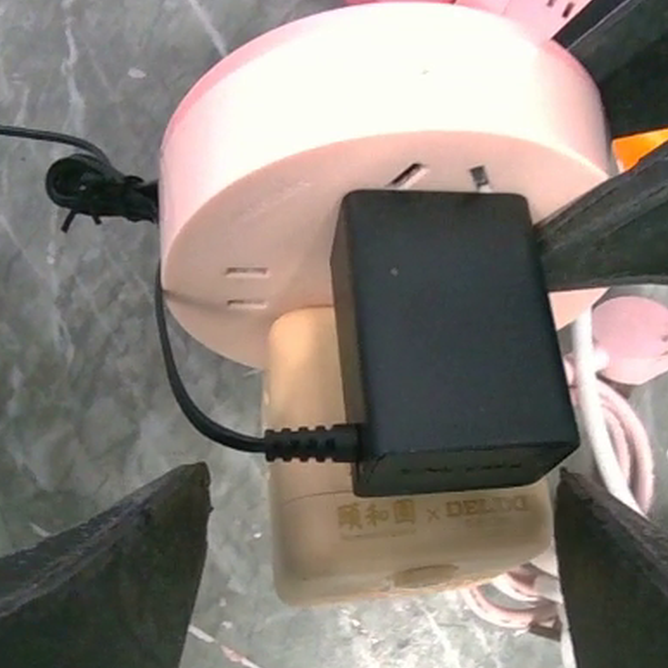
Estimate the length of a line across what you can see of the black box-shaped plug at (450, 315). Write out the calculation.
Physical size ≈ 5.2 cm
Edge pixels: (439, 192), (466, 491)
Apparent size = √((466 − 439)² + (491 − 192)²) = 300 px
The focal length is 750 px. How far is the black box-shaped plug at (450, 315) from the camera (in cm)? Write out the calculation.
Depth = focal length × physical size ÷ apparent size = 750 × 5.2 ÷ 300 = 13.0 cm
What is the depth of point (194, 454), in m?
0.288
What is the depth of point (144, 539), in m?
0.111
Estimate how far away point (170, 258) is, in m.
0.141
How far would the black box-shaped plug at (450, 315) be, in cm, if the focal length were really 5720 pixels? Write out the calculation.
Depth = focal length × physical size ÷ apparent size = 5720 × 5.2 ÷ 300 = 99.1 cm
